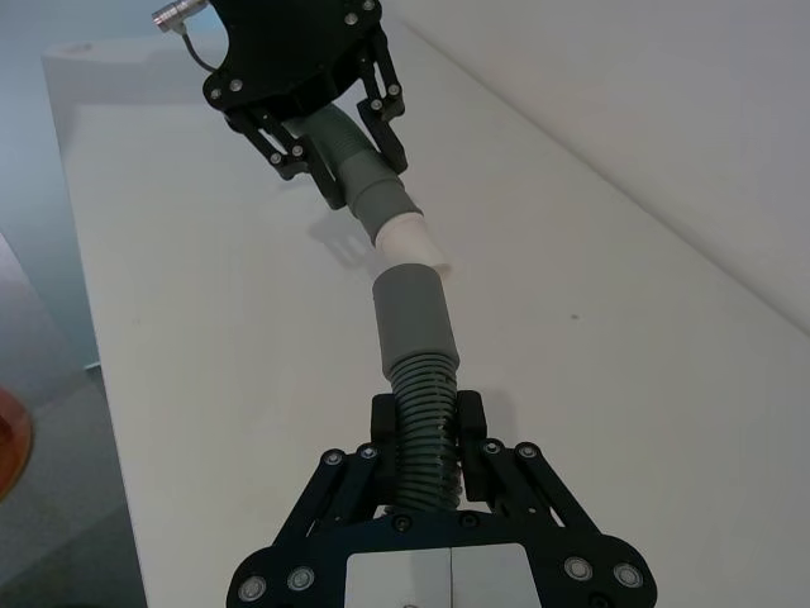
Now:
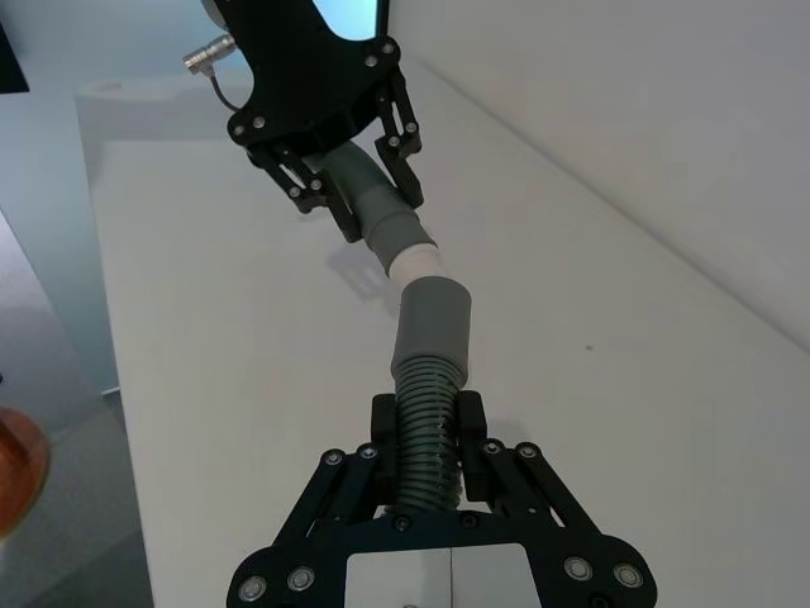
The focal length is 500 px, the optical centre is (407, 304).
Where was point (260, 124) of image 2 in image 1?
[237, 87]
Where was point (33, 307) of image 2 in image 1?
[9, 280]
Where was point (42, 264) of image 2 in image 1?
[16, 236]
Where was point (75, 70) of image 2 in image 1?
[40, 29]
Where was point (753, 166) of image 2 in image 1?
[740, 132]
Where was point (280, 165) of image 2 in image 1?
[259, 130]
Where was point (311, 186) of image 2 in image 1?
[293, 152]
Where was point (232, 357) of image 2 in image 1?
[214, 327]
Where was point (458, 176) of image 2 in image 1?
[444, 143]
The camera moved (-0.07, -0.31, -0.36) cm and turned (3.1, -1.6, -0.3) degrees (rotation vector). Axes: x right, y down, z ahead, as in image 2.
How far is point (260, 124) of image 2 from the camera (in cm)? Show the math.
Match in image 1: (237, 87)
Lens distortion: small
With the camera's turn undone = (237, 87) rotated by (-3.1, 1.6, 0.3) degrees = (257, 119)
Shift in y = 119 - 124 = -5 px, too small to triangulate
Depth ≈ 21.4 cm
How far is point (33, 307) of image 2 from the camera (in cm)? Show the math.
Match in image 1: (9, 280)
Lens distortion: small
With the camera's turn undone = (9, 280) rotated by (-3.1, 1.6, 0.3) degrees = (32, 305)
Shift in y = 305 - 307 = -2 px, too small to triangulate
Depth ≈ 103.7 cm
